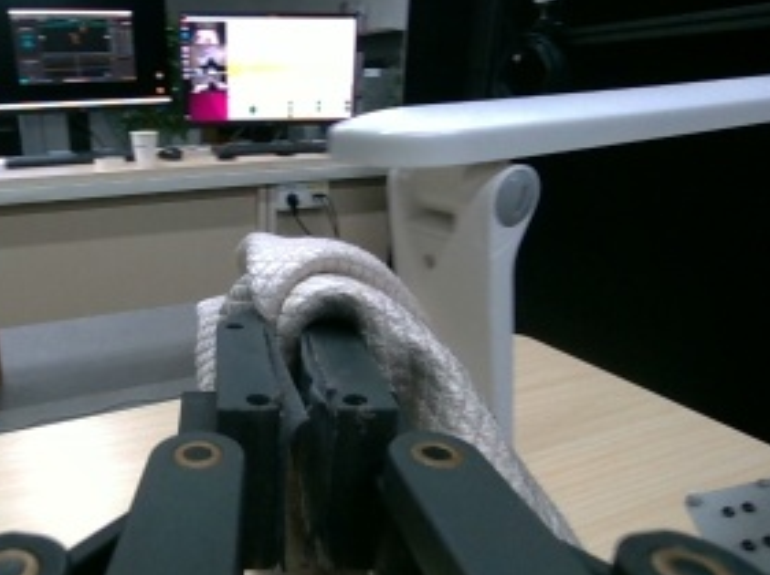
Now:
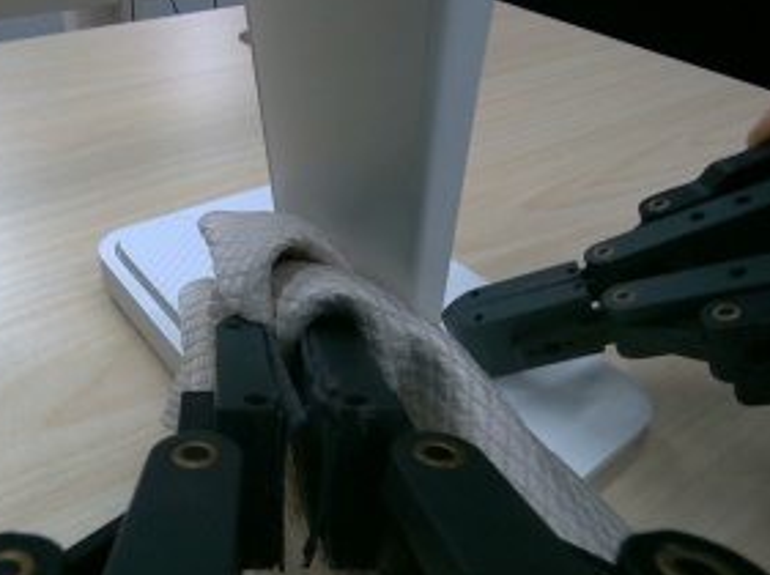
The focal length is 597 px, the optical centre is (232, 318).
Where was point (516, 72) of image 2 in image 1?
[591, 436]
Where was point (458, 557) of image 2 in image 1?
on the gripper
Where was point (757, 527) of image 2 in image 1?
out of view
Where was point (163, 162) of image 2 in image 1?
hidden
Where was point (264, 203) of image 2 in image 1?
hidden
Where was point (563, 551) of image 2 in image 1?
on the gripper
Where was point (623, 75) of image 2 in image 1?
[681, 442]
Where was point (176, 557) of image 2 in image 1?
on the gripper
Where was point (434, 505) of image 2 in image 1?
on the gripper
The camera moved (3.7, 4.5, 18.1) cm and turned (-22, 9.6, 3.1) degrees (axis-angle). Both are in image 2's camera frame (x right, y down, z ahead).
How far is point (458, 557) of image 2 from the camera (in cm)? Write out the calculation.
Same point in image 1: it moves with the camera, so can't triangulate
Depth ≈ 5.3 cm
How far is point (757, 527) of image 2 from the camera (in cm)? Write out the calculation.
Same point in image 1: out of view, so can't triangulate
Depth ≈ 17.0 cm
